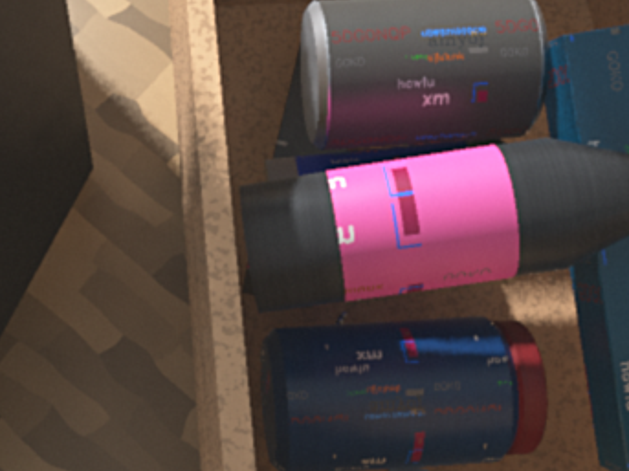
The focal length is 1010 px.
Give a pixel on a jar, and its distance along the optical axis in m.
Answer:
[400,394], 0.510 m

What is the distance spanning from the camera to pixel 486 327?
0.54 metres

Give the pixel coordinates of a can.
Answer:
(422, 68)

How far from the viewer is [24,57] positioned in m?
0.46

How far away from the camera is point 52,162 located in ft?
1.80

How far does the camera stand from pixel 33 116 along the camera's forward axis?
1.625 feet
